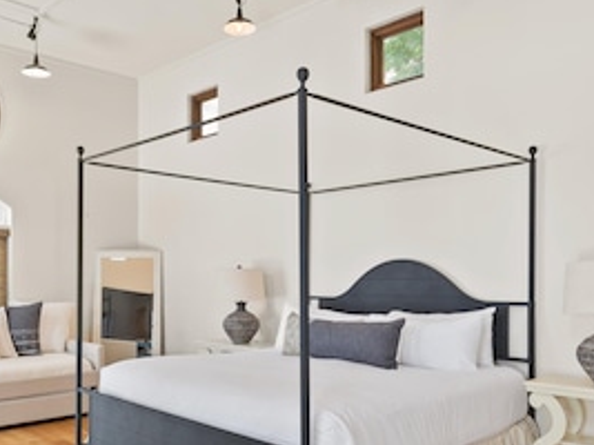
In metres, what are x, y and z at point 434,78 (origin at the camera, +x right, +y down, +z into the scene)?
(0.90, -0.94, 4.37)

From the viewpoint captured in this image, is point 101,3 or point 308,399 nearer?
point 308,399

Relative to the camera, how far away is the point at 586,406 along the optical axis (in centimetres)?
348

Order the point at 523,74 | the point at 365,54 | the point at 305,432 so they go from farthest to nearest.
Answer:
the point at 365,54, the point at 523,74, the point at 305,432

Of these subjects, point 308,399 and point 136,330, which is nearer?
point 308,399

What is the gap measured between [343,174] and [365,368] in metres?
1.80

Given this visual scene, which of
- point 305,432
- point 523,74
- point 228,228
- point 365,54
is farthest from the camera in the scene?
point 228,228

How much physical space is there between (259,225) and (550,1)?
271cm

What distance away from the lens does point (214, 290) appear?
581 centimetres

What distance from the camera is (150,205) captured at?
6.68 m

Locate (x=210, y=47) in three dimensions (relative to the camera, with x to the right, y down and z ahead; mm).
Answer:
(-860, -1642, 6078)

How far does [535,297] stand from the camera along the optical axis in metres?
3.75

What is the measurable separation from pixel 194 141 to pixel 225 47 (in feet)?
3.01

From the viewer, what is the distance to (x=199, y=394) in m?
2.83

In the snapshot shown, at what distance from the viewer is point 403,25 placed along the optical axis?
4.69m

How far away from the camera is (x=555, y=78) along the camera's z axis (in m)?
3.84

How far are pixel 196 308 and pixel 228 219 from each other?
97 centimetres

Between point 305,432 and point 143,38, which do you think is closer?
point 305,432

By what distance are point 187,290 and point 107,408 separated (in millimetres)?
2869

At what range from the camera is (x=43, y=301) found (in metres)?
5.80

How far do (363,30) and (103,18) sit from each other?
7.26 ft

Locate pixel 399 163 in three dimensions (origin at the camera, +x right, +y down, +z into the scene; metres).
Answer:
(0.70, -0.40, 4.54)

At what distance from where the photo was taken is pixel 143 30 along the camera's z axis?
560 centimetres
